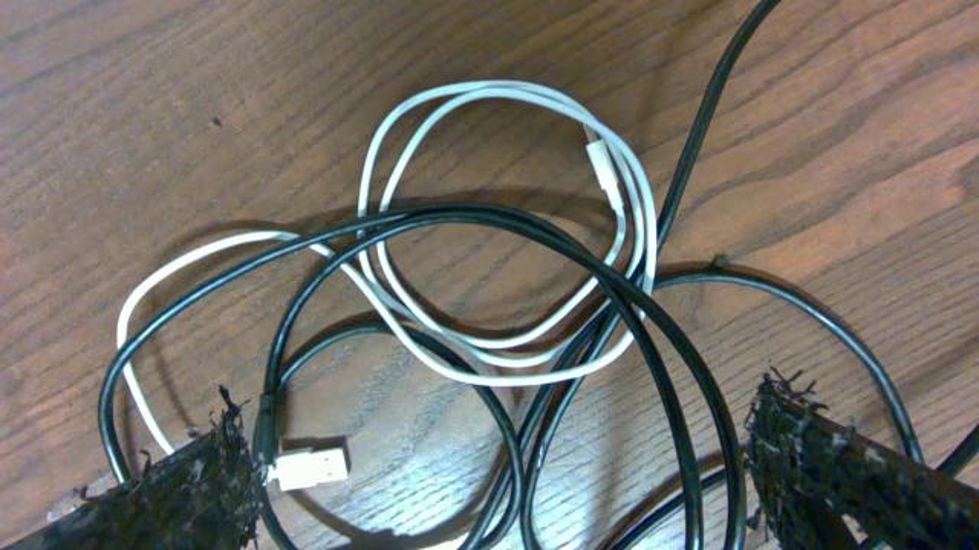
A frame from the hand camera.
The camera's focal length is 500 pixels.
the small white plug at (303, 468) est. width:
0.015 m.
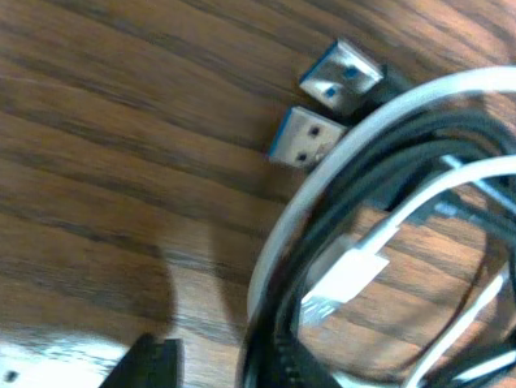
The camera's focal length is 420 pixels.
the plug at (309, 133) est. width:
0.013 m.
